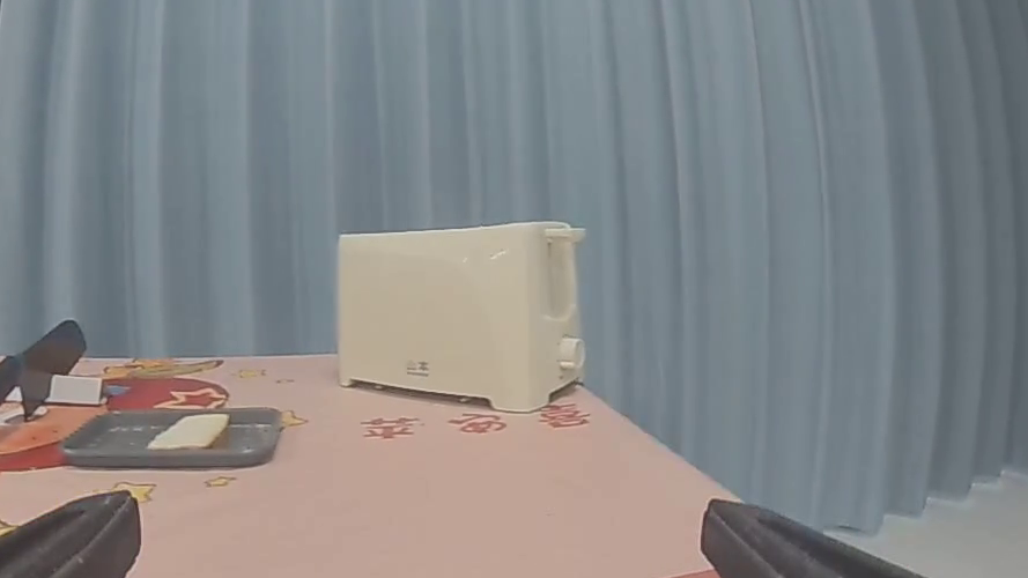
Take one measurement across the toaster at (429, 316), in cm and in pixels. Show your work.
True size ≈ 23.7 cm
Edges: (338, 316), (578, 316)
Size in pixels = 578 - 338 = 240 px
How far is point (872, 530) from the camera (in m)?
1.340
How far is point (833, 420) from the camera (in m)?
1.353
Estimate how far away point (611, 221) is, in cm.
133.1
